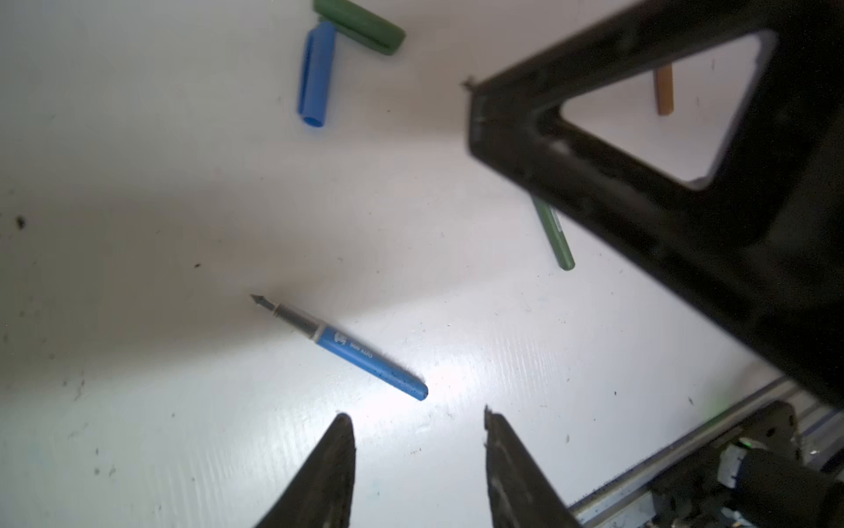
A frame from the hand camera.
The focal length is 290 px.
Query: If the blue pen at pixel [340, 345] were nudged slightly leftward in the image, would it get farther sideways from the green pen at pixel [554, 238]?
[A] no
[B] yes
Result: B
Query: In an upside-down mirrored copy of this picture, flipped only top to bottom, which half holds the green pen at pixel [554, 238]: left or right?
[A] left
[B] right
Result: B
Query: If the photo were read like a map with north at the top, which of the blue cap at pixel [316, 73] or the blue pen at pixel [340, 345] would be further south?
[A] the blue pen
[B] the blue cap
Result: A
